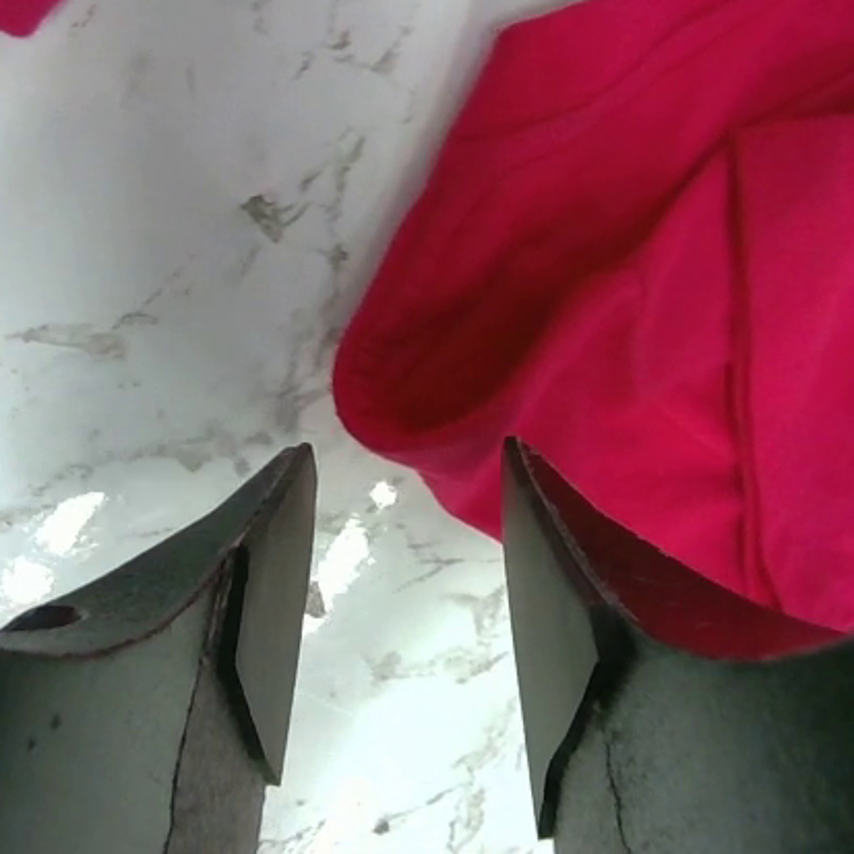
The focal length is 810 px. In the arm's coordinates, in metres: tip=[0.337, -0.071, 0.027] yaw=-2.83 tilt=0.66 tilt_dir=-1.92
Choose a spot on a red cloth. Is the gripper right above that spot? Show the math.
Red cloth: at (728, 247)
Where the gripper would land: (391, 453)
Error right in the picture ≈ 0.080 m
Error up in the picture ≈ 0.032 m
Picture right, in the arm's axes = (cos(yaw), sin(yaw)) = (cos(-2.83), sin(-2.83)) = (-0.952, -0.307)
Picture up, in the arm's axes = (-sin(yaw), cos(yaw)) = (0.307, -0.952)
Move = error right × picture right + error up × picture up = 0.080 × (-0.952, -0.307) + 0.032 × (0.307, -0.952) = (-0.066, -0.055) m
Target = tip + move = (0.337, -0.071) + (-0.066, -0.055) = (0.271, -0.126) m
Length of the move = √((-0.066)² + (-0.055)²) = 0.086 m
Lined up (within 0.02 m)? 0.086 ≥ 0.02, so no
